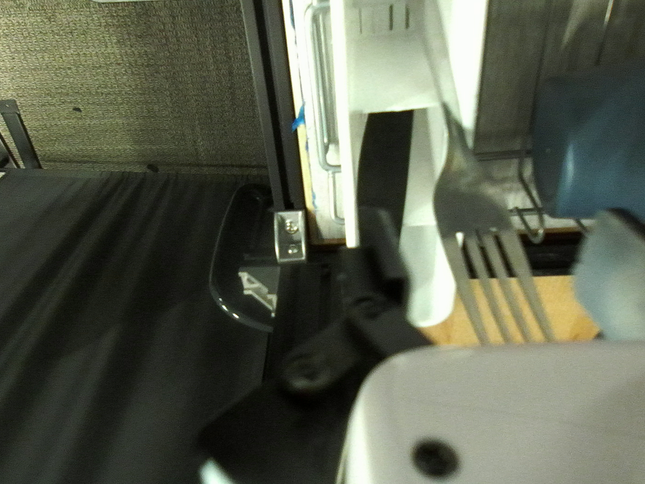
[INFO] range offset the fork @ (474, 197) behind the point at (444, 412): 3 inches
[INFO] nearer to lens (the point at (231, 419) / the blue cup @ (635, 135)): The point at (231, 419)
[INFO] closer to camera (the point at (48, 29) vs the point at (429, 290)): The point at (429, 290)
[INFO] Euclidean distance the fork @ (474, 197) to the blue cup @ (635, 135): 3 inches
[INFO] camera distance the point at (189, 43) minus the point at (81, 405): 15 inches
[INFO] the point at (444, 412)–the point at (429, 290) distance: 5 inches
